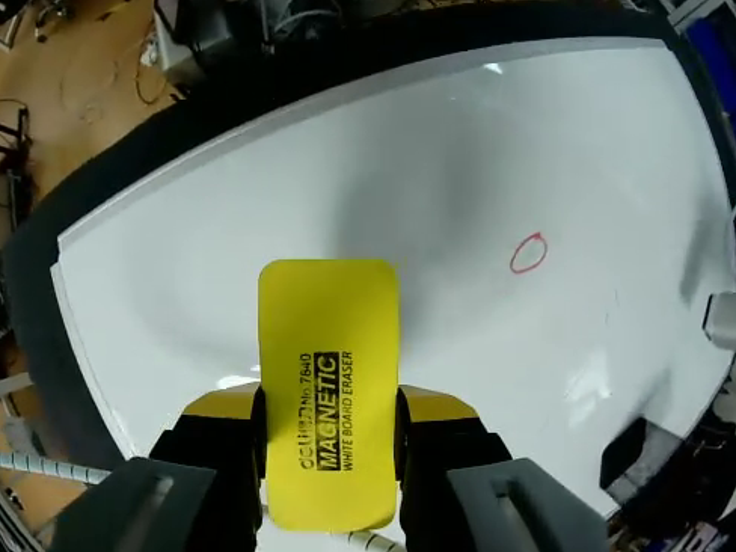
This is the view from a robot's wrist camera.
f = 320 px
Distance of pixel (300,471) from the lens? 9.0 cm
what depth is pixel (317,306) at 9.8 cm
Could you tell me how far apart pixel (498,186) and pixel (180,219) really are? 23.0 cm
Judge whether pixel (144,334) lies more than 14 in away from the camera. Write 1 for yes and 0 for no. 0
